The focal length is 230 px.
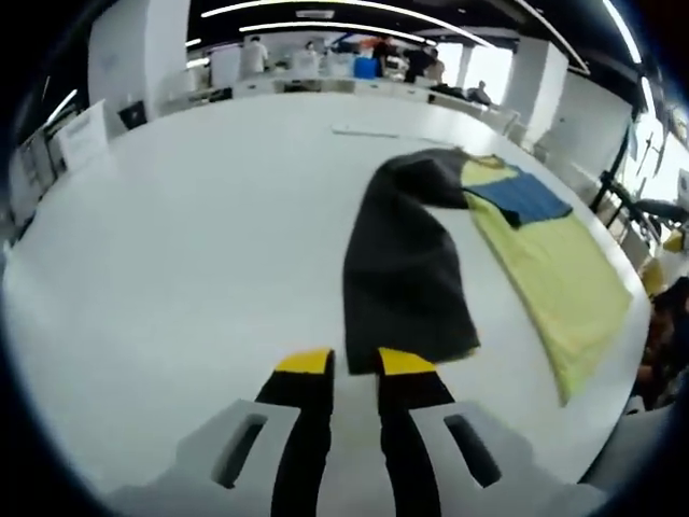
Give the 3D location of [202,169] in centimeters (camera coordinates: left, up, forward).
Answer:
(20.9, 11.9, 25.3)

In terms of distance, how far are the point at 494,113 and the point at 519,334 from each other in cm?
272.9

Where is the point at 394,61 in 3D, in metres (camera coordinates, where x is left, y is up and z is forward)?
(-0.978, 4.566, 3.916)

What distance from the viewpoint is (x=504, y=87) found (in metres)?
3.057

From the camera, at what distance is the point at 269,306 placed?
0.136 meters

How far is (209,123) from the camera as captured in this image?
433 millimetres

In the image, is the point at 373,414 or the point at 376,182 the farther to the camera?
the point at 376,182

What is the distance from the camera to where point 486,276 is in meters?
0.171

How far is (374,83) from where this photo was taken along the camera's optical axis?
1.745 meters

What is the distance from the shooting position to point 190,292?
0.132 meters

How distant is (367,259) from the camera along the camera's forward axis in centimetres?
16.9

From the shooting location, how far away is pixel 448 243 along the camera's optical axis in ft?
0.562

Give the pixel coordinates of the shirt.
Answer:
(560,281)

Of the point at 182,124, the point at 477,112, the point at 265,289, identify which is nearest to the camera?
the point at 265,289

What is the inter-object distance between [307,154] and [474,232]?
0.235 m

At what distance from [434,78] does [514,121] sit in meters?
2.763

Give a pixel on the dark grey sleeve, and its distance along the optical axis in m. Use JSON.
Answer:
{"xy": [404, 269], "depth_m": 0.163}

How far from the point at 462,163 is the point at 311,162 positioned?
0.822 feet

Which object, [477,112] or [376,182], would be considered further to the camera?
[477,112]
